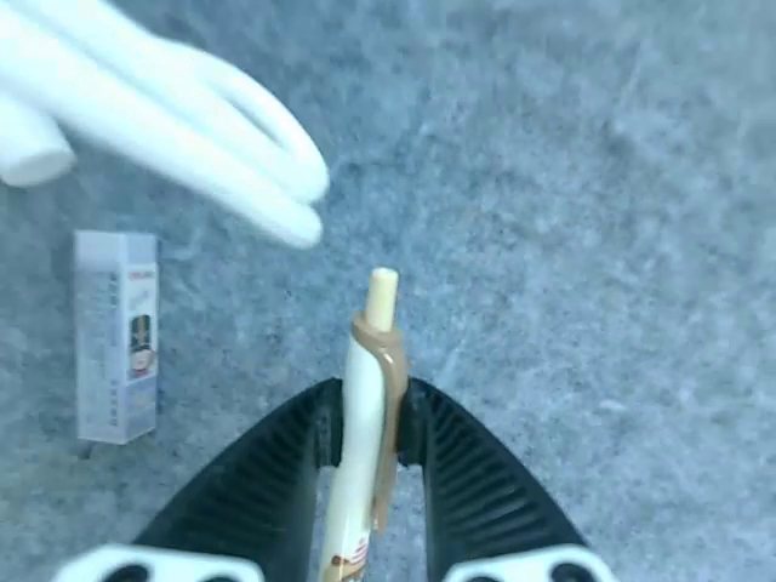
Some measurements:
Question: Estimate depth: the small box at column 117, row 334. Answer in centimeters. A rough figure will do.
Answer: Looks like 15 cm.

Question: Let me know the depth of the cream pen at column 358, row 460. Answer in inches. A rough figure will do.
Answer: It's roughly 5 in from the lens.

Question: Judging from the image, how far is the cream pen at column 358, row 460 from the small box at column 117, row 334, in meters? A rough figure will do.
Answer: 0.08 m

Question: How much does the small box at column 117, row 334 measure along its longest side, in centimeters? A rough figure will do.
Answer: My estimate is 6 cm.

